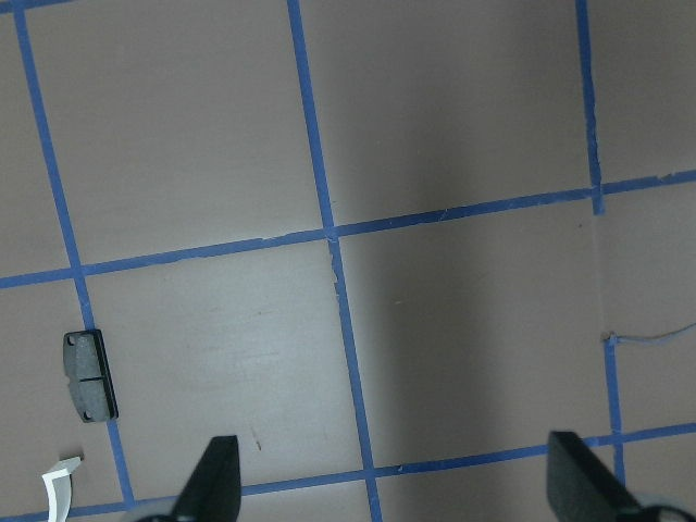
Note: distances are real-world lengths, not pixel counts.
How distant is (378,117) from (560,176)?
0.560 feet

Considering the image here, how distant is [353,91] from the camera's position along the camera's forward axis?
17.45 inches

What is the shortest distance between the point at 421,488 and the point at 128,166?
1.352 feet

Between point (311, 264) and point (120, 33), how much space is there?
0.262 metres

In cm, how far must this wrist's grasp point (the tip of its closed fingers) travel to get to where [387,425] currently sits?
34.3

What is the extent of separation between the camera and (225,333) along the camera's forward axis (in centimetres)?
47.6

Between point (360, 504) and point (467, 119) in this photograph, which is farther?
point (360, 504)

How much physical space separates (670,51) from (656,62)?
0.015 m

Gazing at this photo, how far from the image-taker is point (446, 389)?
48.1 cm

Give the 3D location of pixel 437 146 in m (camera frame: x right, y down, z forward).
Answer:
(0.077, -0.104, 0.449)

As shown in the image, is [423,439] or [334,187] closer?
[334,187]

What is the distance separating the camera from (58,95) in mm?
447

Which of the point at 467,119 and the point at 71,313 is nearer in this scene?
the point at 467,119

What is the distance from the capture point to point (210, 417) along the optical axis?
48.9 centimetres

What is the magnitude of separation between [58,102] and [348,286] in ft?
1.008

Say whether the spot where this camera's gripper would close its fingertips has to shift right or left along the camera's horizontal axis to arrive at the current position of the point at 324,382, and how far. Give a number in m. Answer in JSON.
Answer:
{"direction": "left", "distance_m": 0.038}

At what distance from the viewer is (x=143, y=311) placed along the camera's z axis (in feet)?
1.555

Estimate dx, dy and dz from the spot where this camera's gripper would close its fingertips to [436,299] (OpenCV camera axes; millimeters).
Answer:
(67, -23, 309)

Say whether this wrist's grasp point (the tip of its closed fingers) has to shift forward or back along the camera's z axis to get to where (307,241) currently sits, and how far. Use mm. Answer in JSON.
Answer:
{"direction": "forward", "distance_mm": 303}

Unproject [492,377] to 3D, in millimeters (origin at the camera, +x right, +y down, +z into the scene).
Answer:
(134, 109, 479)

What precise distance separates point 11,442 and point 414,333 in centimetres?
41.0

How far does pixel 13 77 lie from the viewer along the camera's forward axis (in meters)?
0.445

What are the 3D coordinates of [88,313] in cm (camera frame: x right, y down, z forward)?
(-24.7, 4.8, 47.5)

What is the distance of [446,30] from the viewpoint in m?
0.435

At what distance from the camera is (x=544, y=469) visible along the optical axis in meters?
0.491
